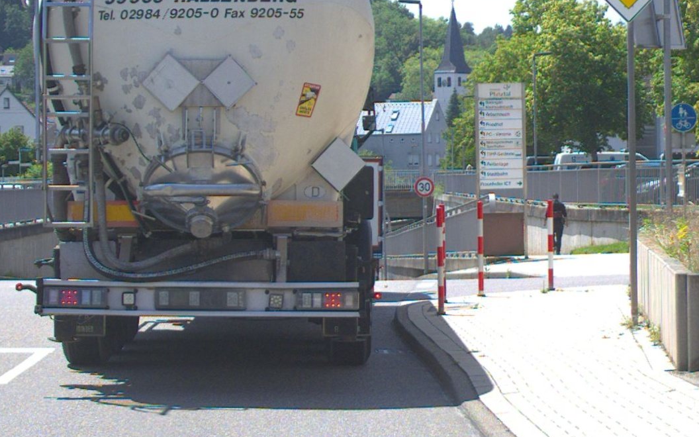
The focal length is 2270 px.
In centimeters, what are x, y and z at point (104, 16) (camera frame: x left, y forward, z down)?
(173, 1603, -141)

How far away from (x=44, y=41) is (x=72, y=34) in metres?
0.25

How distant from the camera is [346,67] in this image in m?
16.3

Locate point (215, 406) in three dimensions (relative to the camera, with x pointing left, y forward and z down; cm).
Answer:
(92, 1552, 127)

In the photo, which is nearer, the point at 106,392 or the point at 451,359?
the point at 106,392

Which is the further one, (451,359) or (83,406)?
(451,359)

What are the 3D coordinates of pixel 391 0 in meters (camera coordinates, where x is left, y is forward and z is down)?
(-0.30, 16.42, -1.56)

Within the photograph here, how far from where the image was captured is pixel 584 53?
3109 inches

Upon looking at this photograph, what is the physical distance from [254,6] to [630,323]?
632cm

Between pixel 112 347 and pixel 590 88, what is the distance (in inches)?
2439

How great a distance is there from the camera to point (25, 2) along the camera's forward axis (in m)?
16.0

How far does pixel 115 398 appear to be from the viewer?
52.6 ft

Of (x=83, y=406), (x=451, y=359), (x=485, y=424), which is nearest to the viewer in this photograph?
(x=485, y=424)

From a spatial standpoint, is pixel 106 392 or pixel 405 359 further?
pixel 405 359

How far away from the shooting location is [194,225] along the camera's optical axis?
53.4ft

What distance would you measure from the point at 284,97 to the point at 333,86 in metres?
0.42

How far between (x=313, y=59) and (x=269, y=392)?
244cm

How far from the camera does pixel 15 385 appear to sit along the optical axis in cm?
1709

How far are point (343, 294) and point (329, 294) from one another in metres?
0.11

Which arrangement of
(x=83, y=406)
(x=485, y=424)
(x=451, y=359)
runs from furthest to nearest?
1. (x=451, y=359)
2. (x=83, y=406)
3. (x=485, y=424)

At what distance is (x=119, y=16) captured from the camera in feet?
52.5

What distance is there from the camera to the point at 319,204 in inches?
654

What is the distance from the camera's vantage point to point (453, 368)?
1813cm
